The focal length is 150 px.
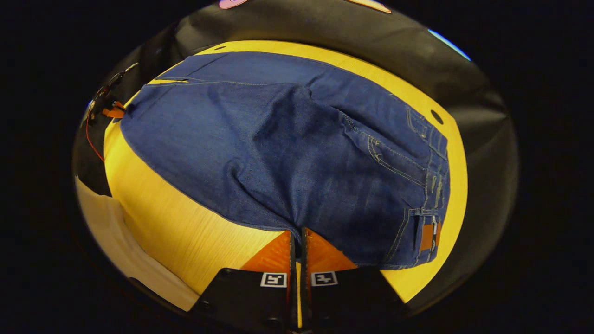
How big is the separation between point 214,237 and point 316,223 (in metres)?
0.132

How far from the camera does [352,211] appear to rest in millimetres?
158

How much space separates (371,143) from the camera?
181mm

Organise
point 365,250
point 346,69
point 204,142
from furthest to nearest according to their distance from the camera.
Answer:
point 346,69
point 204,142
point 365,250

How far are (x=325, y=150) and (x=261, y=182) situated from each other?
0.296 ft

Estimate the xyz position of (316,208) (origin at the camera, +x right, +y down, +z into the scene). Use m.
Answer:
(0.021, 0.047, 0.159)

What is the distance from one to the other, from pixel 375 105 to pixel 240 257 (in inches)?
13.05

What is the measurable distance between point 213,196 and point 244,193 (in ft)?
0.155

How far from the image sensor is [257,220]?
15.4cm

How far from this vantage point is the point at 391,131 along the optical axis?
0.646 ft

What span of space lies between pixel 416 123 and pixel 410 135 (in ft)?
0.163

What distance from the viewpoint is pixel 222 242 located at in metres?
0.151

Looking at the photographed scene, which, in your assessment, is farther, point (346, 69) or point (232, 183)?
point (346, 69)

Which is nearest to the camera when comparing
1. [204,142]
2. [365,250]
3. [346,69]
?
[365,250]

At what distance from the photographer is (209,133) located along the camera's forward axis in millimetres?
189

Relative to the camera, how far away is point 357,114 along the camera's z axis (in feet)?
0.669

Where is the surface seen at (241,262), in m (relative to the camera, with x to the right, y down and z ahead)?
(-0.071, 0.131, 0.144)

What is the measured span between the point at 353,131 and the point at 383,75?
12.68 inches

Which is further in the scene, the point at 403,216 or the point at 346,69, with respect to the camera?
the point at 346,69

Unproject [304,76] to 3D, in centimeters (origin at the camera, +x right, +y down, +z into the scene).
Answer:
(1.3, -19.9, 22.3)

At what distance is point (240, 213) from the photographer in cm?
15.7

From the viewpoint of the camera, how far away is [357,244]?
14.5 cm
